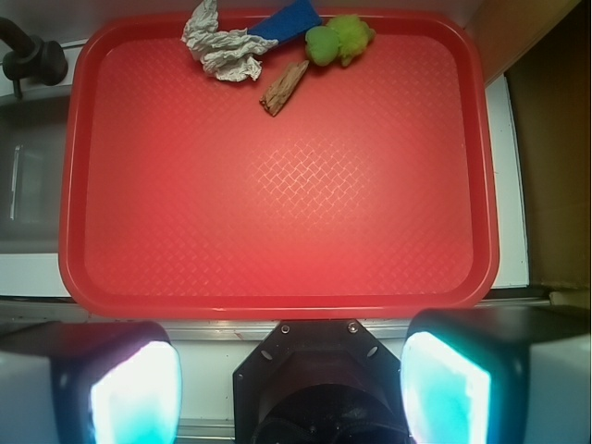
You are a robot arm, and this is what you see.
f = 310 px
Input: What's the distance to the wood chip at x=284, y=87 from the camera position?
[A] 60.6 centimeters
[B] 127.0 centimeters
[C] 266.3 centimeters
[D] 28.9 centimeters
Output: [D] 28.9 centimeters
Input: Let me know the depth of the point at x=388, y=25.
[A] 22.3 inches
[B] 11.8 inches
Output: [B] 11.8 inches
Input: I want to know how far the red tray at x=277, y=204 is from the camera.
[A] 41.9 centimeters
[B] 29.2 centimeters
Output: [B] 29.2 centimeters
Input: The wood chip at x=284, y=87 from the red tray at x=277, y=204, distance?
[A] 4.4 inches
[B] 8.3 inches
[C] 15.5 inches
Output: [A] 4.4 inches
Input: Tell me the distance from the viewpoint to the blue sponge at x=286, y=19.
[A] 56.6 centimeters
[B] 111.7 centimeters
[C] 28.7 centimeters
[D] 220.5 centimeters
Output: [C] 28.7 centimeters
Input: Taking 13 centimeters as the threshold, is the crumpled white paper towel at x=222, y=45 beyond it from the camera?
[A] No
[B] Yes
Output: [B] Yes
